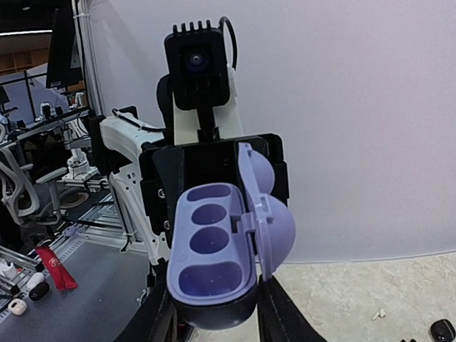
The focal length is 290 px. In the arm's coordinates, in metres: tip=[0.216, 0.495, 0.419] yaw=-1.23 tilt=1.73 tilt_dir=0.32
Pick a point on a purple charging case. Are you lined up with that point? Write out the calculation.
Purple charging case: at (212, 284)
Where the gripper would land if lowered straight down: (216, 288)
Gap right in the picture ≈ 0.001 m
Gap up in the picture ≈ -0.013 m
Picture right, in the arm's axes = (cos(yaw), sin(yaw)) = (cos(-1.23), sin(-1.23)) = (0.334, -0.942)
Picture up, in the arm's axes = (-sin(yaw), cos(yaw)) = (0.942, 0.334)
Move = gap right × picture right + gap up × picture up = 0.001 × (0.334, -0.942) + (-0.013) × (0.942, 0.334) = (-0.012, -0.005) m
Goal = tip + move = (0.216, 0.495) + (-0.012, -0.005) = (0.204, 0.490) m
Distance to move = √((-0.012)² + (-0.005)²) = 0.013 m
Lined up (within 0.02 m)? 0.013 < 0.02, so yes
